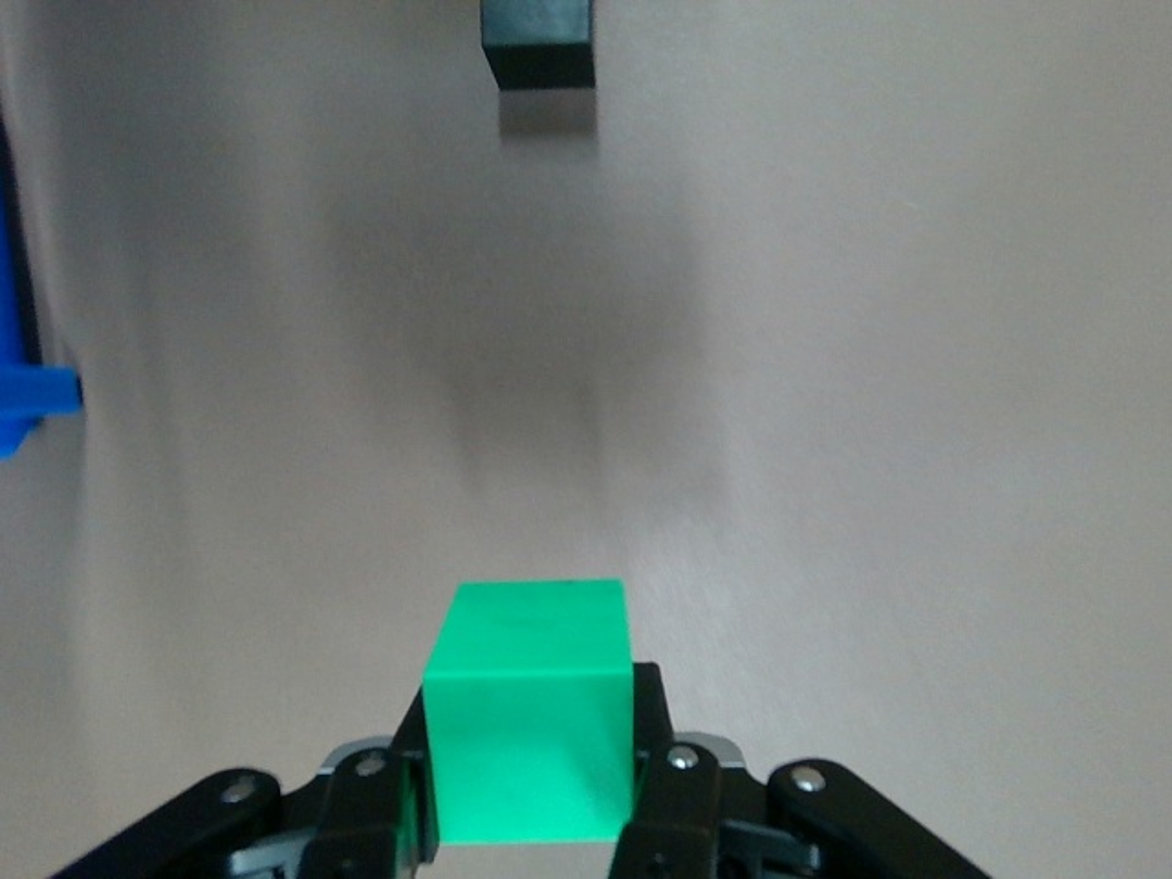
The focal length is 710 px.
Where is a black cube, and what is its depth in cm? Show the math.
Position in the image: (539, 41)
Endpoints: (482, 44), (592, 44)
Size in pixels = 592 - 482 = 110 px
True size ≈ 3.3 cm
Distance = focal length · true size / size in pixels = 710 · 3.3 / 110 = 21.3 cm
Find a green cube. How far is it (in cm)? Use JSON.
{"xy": [531, 676], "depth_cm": 11.5}
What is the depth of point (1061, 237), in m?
0.246
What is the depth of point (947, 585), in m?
0.258
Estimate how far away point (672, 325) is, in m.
0.256
